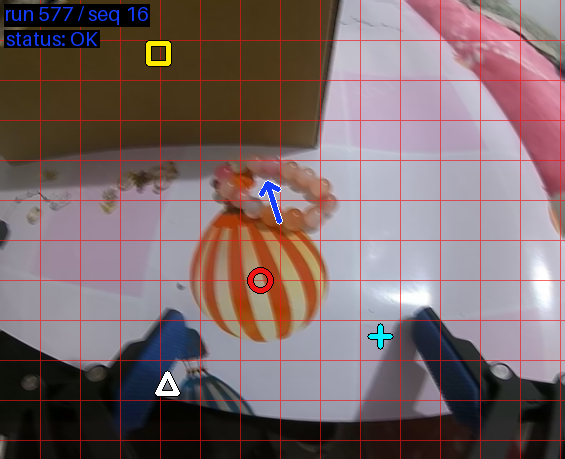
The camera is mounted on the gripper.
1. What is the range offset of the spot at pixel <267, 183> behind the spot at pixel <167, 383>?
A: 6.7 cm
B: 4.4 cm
B
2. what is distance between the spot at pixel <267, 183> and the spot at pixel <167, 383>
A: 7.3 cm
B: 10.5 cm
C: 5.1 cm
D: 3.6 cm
B
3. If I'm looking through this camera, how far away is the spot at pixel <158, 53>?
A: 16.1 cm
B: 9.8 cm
B
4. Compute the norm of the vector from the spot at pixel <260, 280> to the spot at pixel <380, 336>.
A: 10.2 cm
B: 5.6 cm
B
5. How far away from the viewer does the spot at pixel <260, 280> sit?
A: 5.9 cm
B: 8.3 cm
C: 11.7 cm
C
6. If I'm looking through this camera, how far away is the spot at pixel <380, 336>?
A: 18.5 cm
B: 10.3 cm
B
